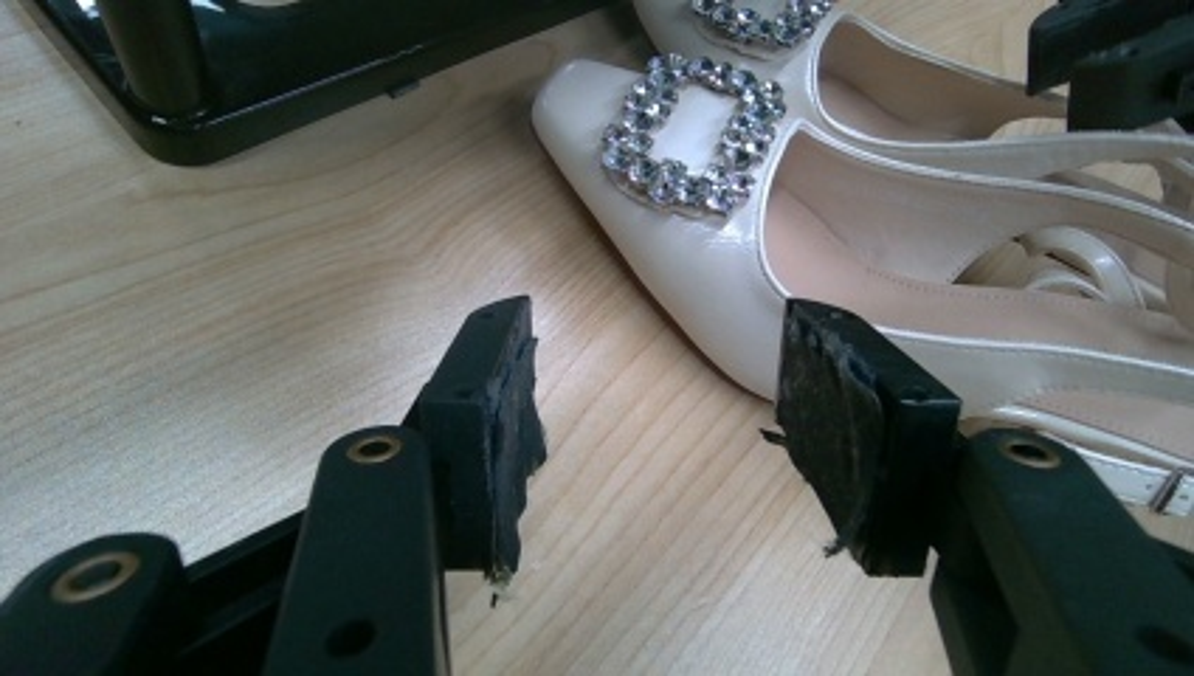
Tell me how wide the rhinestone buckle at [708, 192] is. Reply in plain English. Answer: It's about 4.0cm across.
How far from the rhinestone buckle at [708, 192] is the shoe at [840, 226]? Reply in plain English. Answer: Around 7.3cm, point to point.
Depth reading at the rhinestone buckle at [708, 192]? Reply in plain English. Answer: Its depth is about 15.9cm.
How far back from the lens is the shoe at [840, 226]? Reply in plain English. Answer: Looks like 20.8cm.
